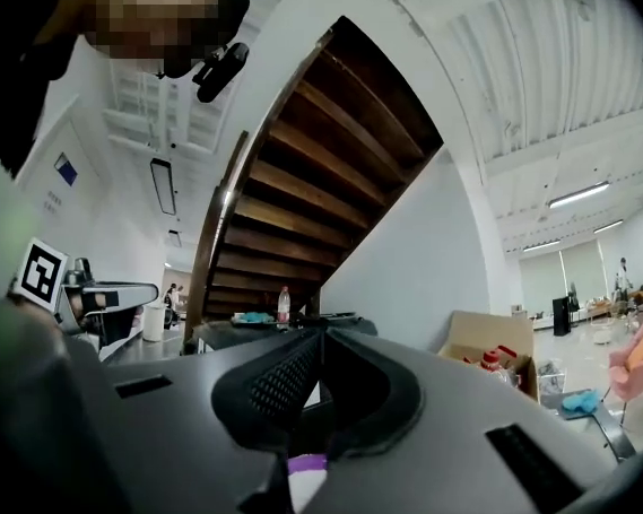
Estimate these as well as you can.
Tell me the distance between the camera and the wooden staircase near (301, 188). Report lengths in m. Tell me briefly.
Around 1.14 m.
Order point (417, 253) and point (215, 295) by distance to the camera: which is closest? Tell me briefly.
Point (417, 253), by the look of it.
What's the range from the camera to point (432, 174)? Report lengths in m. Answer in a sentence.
Point (432, 174) sits about 1.24 m away.
